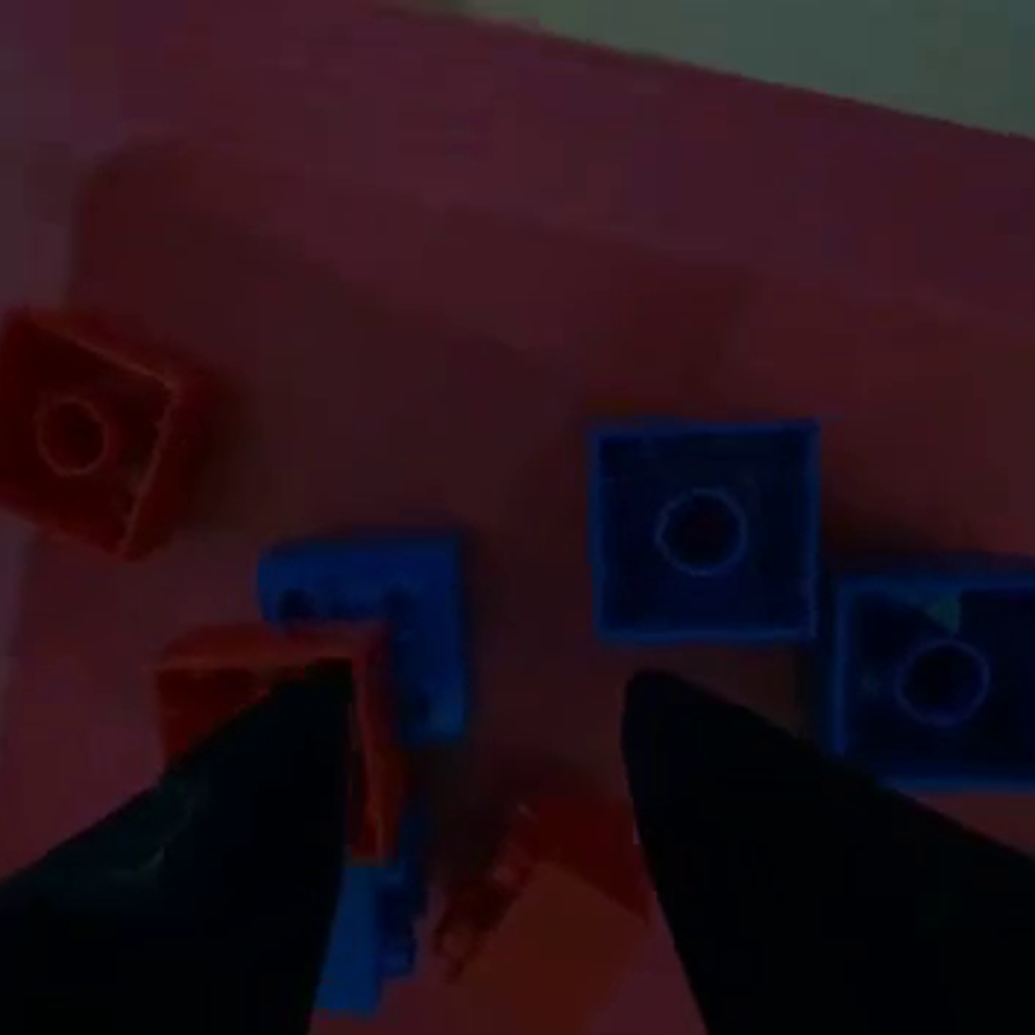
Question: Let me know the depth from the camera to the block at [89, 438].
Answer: About 16.1 cm.

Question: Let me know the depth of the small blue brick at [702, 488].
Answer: About 14.1 cm.

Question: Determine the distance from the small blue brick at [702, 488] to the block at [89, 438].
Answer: About 10.0 cm.

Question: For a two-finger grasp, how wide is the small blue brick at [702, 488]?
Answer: About 3.2 cm.

